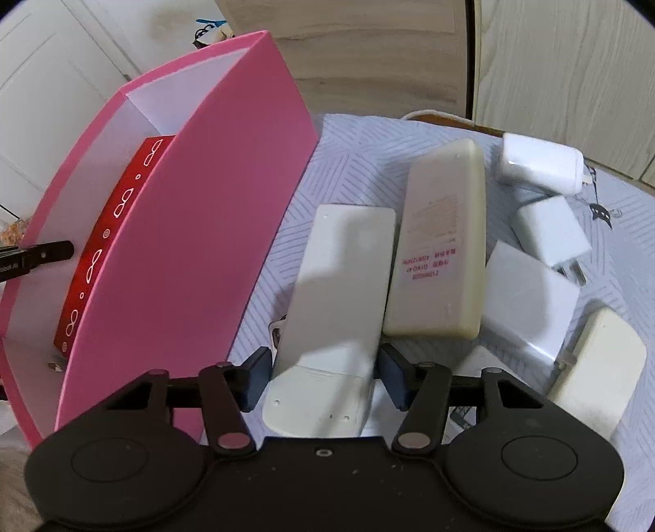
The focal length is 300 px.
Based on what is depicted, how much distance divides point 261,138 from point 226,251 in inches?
2.94

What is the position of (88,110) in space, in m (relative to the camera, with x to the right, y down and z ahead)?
(-0.990, -0.745, 0.851)

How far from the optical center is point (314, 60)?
503 millimetres

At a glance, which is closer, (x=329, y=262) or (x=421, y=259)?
(x=421, y=259)

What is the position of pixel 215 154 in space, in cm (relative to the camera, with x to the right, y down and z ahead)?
(-5.5, -6.8, 14.2)

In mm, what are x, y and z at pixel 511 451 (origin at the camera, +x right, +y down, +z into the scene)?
(40, 35, 48)

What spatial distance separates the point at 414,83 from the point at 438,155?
1.471 feet

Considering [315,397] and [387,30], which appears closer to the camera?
[315,397]

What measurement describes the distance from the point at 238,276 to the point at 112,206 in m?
0.194

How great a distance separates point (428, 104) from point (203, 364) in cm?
60.6

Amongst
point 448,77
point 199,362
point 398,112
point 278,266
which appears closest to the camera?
point 199,362

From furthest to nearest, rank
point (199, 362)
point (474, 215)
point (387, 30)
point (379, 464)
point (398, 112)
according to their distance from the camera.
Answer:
point (398, 112), point (387, 30), point (199, 362), point (474, 215), point (379, 464)

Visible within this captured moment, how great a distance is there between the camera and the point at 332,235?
0.605ft

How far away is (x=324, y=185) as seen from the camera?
0.773 ft

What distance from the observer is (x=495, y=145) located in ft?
0.661

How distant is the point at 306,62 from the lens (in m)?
0.512

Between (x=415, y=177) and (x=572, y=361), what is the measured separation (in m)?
0.149

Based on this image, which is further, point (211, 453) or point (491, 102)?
point (491, 102)

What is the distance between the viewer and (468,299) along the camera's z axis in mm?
128

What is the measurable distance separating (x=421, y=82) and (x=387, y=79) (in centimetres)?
6.7

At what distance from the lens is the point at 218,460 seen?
0.052 m

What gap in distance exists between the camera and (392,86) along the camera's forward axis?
503 mm

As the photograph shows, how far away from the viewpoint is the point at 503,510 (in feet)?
0.110
